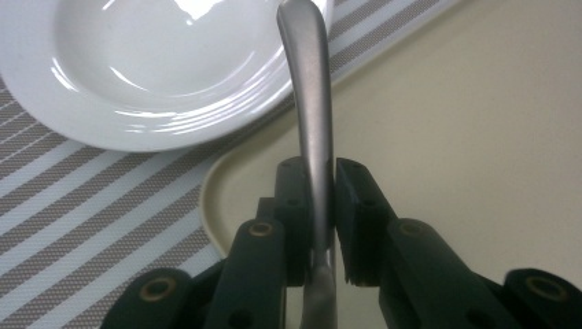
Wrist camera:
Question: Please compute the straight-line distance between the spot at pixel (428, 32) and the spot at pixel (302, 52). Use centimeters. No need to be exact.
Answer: 16

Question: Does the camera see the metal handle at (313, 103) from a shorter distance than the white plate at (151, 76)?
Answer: yes

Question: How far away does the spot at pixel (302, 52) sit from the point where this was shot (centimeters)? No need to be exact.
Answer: 10

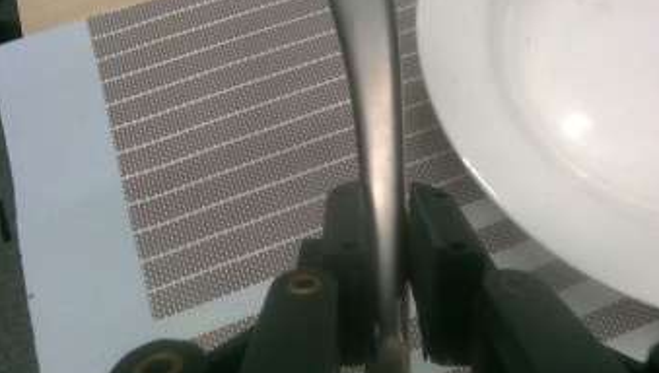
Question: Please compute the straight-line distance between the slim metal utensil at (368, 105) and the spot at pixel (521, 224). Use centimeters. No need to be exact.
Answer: 7

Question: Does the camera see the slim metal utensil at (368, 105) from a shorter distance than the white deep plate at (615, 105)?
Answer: yes

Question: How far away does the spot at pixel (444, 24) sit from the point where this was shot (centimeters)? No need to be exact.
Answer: 16

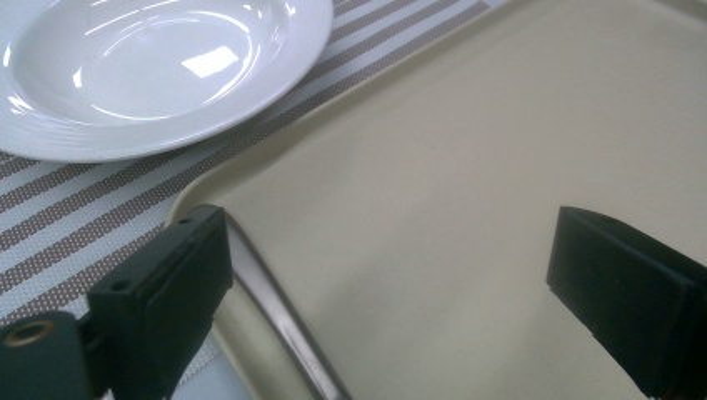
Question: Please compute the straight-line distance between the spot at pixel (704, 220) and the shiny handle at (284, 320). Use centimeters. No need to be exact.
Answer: 21

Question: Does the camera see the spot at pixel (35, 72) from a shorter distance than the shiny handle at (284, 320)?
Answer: no

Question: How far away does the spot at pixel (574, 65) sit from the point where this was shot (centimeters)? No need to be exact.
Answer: 24

